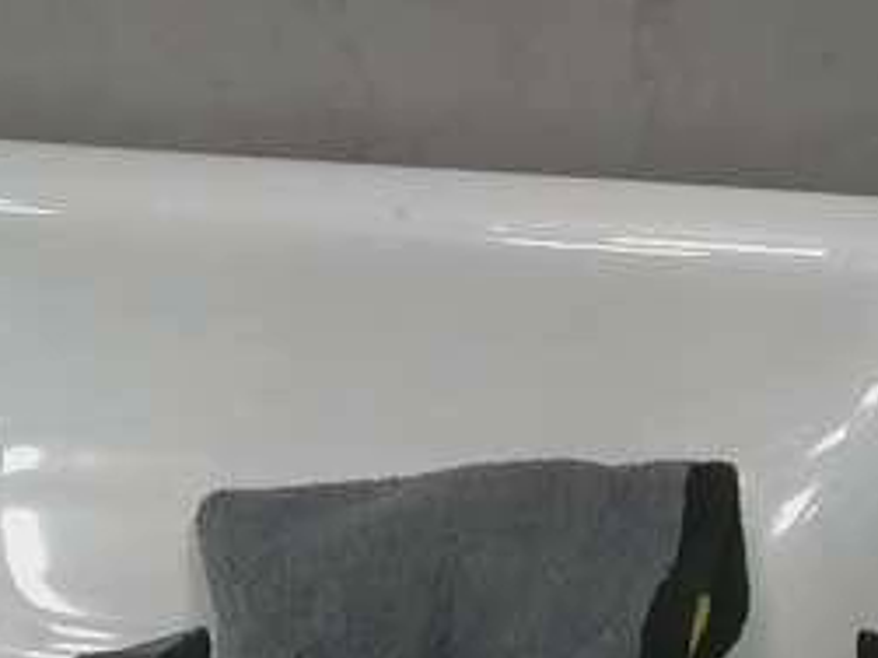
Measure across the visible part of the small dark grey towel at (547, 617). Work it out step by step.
Actual size ≈ 9.4 cm
Edge pixels: (218, 617), (743, 617)
Size in pixels = 743 − 218 = 525 px
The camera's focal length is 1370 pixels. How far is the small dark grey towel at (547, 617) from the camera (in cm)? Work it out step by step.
Distance = focal length × actual size ÷ size in pixels = 1370 × 9.4 ÷ 525 = 24.5 cm
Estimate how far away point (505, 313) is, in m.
0.298
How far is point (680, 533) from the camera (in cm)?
24.0
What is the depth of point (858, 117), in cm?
31.0
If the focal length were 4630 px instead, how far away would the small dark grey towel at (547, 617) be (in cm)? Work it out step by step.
Distance = focal length × actual size ÷ size in pixels = 4630 × 9.4 ÷ 525 = 82.9 cm
